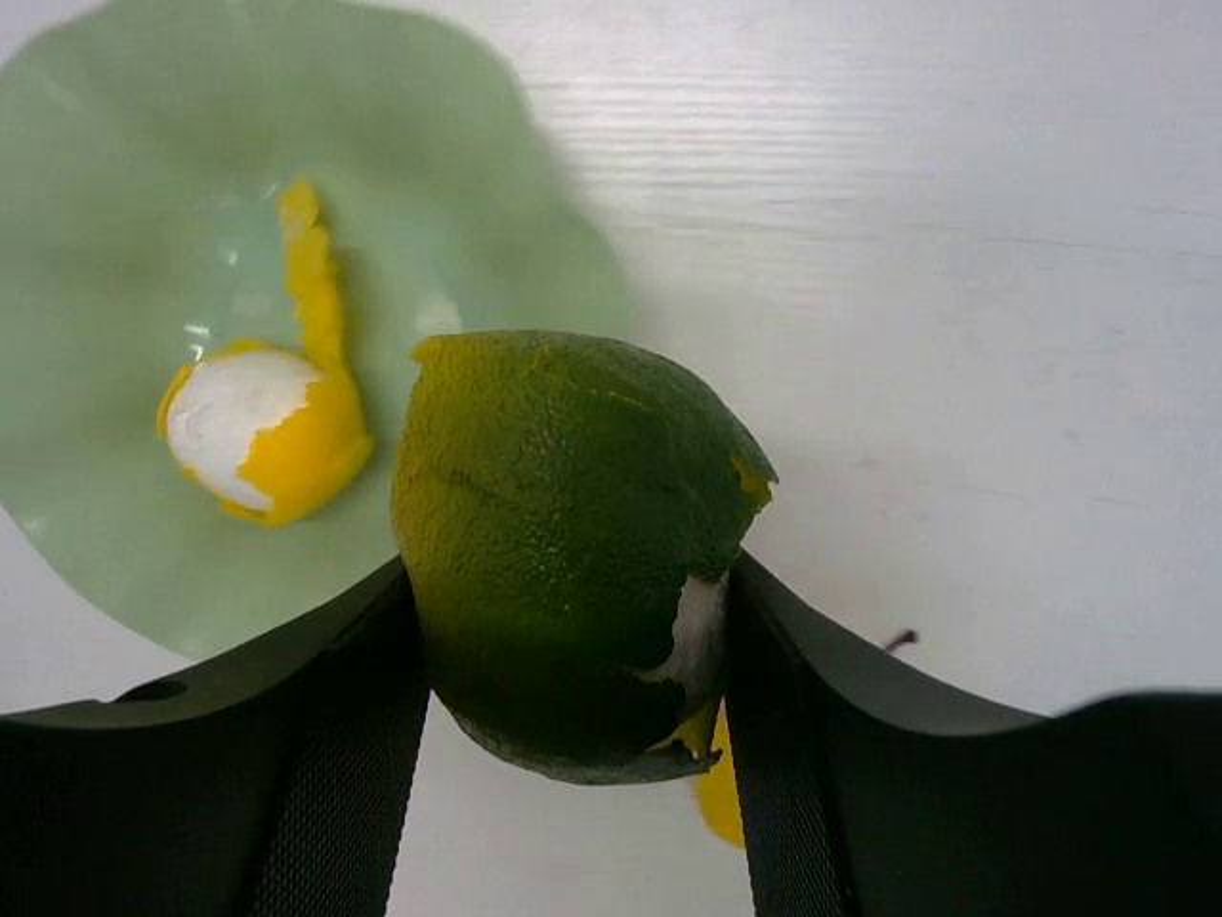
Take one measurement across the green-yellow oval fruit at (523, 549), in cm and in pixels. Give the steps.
Physical span ≈ 5.1 cm
Edge pixels: (395, 529), (723, 581)
Span in pixels = √((723 - 395)² + (581 - 529)²) = 332 px
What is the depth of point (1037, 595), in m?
0.304
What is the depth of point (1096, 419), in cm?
28.5
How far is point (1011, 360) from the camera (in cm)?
28.1
